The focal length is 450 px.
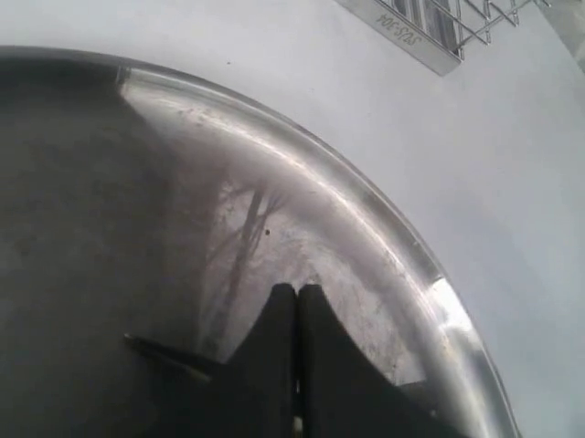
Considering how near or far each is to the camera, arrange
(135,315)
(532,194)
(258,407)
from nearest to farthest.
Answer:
1. (258,407)
2. (135,315)
3. (532,194)

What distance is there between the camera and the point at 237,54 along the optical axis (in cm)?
19.3

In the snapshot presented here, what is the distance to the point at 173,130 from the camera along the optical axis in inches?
6.02

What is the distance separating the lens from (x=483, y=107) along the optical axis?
32.6 cm

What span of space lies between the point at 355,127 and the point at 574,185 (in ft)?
0.829

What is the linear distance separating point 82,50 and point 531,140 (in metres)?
0.328

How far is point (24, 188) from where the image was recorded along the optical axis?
0.121 metres

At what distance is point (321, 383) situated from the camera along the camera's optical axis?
0.073m

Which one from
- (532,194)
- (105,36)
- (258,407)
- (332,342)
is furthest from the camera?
(532,194)

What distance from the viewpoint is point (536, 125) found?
37.5 centimetres

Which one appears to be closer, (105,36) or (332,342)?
(332,342)

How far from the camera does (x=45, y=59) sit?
12.8cm

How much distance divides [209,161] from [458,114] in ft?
0.660

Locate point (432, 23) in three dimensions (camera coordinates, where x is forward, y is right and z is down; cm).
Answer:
(30.0, 9.4, -11.6)

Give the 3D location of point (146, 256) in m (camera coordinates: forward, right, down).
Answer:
(0.133, -0.042, 0.017)

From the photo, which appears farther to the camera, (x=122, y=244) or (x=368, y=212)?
(x=368, y=212)

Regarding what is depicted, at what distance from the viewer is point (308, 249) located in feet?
0.542

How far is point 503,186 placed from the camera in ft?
0.964

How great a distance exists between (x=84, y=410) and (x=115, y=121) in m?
0.082

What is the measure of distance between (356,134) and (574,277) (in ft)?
0.643

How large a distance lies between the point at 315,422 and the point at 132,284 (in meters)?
0.082

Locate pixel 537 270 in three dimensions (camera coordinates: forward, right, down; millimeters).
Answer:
(276, 150, 44)

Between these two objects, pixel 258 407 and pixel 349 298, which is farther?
pixel 349 298
